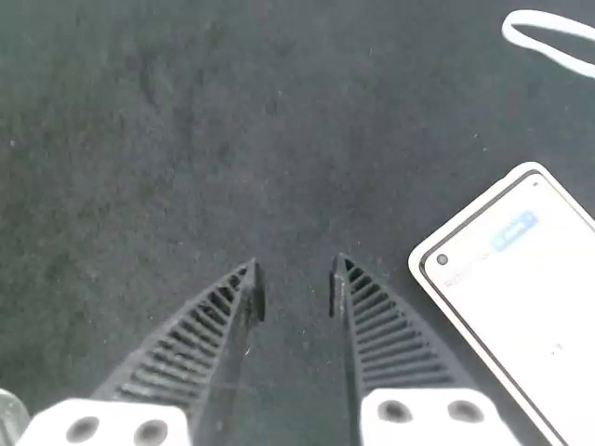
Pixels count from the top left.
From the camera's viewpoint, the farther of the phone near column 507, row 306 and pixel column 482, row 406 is the phone near column 507, row 306.
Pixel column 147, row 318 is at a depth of 7.4 inches.
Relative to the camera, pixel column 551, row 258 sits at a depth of 7.1 inches.
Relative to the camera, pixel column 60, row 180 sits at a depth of 7.9 inches.
